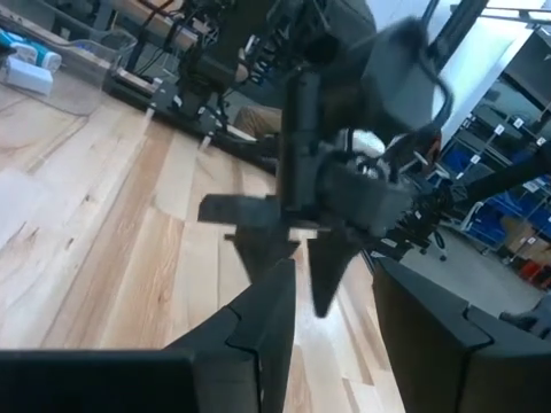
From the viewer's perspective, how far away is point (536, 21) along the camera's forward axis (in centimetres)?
313.0

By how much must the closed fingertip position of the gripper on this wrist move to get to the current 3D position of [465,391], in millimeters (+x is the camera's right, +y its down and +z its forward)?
(11, 9, -52)

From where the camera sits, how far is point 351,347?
0.414 meters

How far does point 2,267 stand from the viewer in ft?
0.925

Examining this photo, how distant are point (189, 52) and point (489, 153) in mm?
4725

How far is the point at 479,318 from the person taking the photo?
0.065 m

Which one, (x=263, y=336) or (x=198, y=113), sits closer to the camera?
(x=263, y=336)

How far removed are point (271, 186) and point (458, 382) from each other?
0.651m

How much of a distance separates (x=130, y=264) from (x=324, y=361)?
211 millimetres

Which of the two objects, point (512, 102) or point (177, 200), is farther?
point (512, 102)

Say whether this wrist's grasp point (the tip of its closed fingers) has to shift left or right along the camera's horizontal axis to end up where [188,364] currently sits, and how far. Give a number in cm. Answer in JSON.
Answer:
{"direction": "left", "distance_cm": 2.7}

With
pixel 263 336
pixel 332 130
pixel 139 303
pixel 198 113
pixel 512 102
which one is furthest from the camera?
pixel 512 102

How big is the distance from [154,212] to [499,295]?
15.151 ft

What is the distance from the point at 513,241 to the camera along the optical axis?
490.9cm

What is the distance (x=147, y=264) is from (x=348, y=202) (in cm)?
20.3

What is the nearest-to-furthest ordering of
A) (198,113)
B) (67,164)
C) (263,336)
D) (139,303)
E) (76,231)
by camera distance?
(263,336) < (139,303) < (76,231) < (67,164) < (198,113)

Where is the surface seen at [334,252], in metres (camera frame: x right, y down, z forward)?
(0.055, 0.043, 0.340)

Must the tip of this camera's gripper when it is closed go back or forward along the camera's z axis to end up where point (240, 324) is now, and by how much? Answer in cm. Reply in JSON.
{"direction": "back", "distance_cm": 4.1}

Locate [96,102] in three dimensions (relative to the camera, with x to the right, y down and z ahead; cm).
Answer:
(-27.6, -16.1, 60.0)

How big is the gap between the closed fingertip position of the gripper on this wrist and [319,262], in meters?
0.246

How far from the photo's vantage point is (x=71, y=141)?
47.2 cm

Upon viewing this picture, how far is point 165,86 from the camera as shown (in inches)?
28.35

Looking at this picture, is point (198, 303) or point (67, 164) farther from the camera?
point (67, 164)

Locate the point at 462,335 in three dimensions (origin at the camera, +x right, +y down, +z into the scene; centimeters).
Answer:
(3.1, 2.2, 5.9)

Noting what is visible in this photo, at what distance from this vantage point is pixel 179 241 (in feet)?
1.369

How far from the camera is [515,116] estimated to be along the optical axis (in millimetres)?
4485

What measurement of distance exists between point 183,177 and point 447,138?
476.8 centimetres
